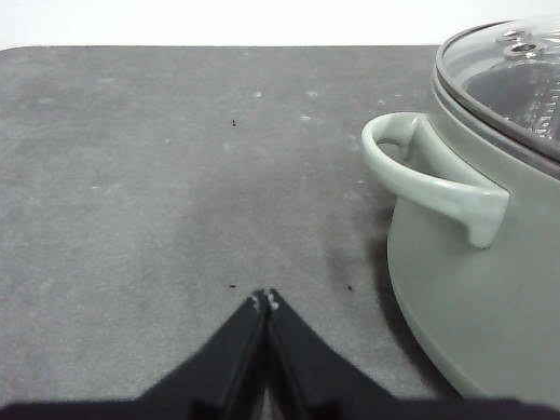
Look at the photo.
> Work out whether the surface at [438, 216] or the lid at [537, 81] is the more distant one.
the lid at [537, 81]
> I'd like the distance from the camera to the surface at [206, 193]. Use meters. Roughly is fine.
0.40 m
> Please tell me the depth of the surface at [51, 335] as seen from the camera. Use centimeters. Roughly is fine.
27 cm
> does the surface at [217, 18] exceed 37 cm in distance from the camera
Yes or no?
yes
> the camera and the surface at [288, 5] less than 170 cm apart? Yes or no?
yes
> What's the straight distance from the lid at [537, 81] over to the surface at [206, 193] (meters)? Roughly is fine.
0.24 m
